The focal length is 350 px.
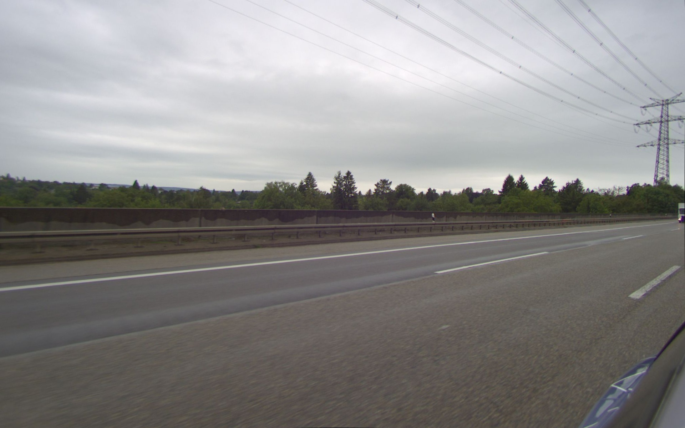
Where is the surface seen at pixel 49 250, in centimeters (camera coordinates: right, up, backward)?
(-881, -121, -1082)

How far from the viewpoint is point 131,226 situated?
12953 mm

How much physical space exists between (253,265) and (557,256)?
951cm

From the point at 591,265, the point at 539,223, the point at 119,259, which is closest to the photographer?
the point at 591,265

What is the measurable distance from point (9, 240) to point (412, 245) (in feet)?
42.7

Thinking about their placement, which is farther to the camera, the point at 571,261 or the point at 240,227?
the point at 240,227

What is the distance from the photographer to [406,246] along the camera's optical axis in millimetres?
14047

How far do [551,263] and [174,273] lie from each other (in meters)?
9.95

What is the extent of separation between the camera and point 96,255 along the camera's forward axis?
10.8 metres

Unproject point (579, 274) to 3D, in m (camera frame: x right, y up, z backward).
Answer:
(5.69, -1.45, -8.32)

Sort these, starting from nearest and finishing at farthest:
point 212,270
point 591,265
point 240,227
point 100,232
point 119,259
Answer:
point 212,270, point 591,265, point 119,259, point 100,232, point 240,227

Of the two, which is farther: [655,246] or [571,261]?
[655,246]

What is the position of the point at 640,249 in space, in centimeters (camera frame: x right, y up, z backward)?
(1209, -151, -1416)

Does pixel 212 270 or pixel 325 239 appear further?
pixel 325 239

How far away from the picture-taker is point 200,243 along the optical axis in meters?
13.6

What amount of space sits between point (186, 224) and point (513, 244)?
1367cm

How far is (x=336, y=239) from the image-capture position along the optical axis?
669 inches

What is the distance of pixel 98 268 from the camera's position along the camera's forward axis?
8.62 meters

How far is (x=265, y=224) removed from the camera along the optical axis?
16487mm

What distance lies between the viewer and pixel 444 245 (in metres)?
14.8

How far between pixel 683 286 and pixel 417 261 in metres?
5.54

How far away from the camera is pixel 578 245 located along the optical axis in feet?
50.3

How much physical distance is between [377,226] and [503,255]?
8.69 meters
